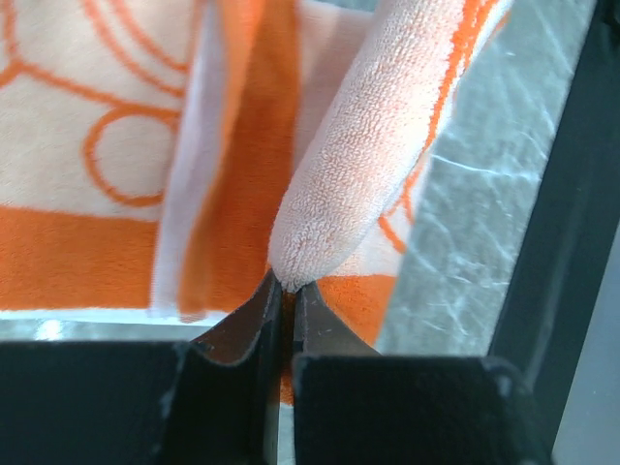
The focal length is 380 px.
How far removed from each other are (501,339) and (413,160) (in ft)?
0.831

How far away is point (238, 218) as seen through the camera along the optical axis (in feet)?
0.651

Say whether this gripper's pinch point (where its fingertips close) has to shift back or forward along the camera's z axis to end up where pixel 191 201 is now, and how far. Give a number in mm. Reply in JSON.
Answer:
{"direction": "forward", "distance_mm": 43}

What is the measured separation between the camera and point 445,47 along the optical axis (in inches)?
4.80

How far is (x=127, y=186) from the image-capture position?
0.183 metres

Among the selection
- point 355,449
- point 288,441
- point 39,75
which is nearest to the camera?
point 355,449

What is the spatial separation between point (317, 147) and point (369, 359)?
0.105 m

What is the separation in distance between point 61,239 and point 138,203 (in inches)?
1.45

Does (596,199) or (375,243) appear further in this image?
(596,199)

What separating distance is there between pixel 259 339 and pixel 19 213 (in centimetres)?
14.8

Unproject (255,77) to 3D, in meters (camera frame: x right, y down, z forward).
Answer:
(-0.027, -0.080, 0.193)

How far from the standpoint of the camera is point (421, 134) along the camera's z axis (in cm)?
12.8

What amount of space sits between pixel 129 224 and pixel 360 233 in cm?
11.8

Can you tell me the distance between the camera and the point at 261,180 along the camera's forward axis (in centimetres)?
19.9

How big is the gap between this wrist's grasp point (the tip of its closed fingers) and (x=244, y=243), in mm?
60

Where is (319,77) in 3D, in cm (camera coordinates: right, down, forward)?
(0.6, -8.5, 20.4)

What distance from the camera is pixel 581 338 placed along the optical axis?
358 millimetres

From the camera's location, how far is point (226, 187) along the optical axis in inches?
7.70

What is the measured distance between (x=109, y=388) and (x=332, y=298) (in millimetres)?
208

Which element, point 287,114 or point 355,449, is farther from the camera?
point 287,114

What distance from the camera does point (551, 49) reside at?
0.300 meters

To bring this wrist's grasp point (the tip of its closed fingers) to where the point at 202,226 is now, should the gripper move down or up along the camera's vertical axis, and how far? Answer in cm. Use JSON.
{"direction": "up", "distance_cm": 2.2}

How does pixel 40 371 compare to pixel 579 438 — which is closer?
pixel 40 371

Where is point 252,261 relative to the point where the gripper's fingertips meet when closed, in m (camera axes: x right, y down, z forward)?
(-0.024, -0.004, 0.053)

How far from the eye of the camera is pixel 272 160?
0.658 feet

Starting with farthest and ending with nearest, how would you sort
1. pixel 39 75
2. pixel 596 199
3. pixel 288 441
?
pixel 596 199, pixel 288 441, pixel 39 75

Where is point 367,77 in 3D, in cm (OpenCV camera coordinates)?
(1.9, -5.2, 12.5)
